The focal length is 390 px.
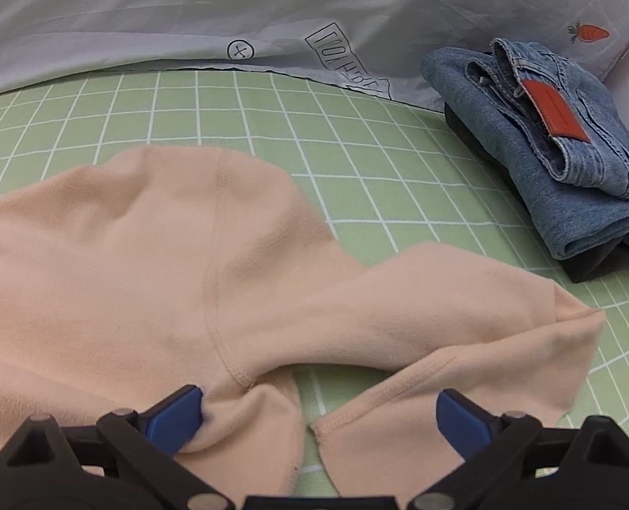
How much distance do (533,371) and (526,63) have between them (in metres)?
0.247

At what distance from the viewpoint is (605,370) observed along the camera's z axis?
8.74 inches

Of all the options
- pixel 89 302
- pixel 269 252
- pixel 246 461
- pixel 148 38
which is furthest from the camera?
pixel 148 38

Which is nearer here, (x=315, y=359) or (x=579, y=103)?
(x=315, y=359)

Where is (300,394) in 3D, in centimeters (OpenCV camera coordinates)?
(-0.6, 5.6, 14.9)

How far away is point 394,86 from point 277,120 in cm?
18.3

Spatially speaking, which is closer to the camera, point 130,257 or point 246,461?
point 246,461

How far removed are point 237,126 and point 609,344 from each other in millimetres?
352

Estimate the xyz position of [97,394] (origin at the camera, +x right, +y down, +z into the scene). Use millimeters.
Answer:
(-87, 53, 129)

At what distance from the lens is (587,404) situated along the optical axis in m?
0.198

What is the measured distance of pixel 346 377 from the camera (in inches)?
6.23

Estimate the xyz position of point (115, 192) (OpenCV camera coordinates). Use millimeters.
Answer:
(-110, -37, 193)

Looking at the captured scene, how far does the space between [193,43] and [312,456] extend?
38.5 centimetres

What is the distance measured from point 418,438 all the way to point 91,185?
199mm

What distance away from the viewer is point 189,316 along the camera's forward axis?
162mm

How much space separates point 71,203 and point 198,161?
0.083m

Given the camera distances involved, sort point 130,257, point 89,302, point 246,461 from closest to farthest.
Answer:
point 246,461
point 89,302
point 130,257

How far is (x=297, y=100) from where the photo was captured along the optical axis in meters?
0.351

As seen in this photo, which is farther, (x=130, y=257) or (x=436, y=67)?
(x=436, y=67)

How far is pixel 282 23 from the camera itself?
355 mm

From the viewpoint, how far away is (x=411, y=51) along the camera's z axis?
1.269 ft

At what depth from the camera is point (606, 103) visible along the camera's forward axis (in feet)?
1.057

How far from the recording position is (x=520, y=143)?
0.835 ft
